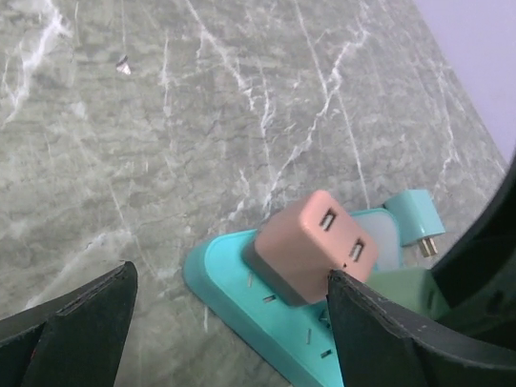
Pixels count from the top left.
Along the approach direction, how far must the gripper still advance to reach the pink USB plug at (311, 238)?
0.9 centimeters.
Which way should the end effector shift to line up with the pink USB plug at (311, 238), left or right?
Right.
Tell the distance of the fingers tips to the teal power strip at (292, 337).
5.5 centimeters.
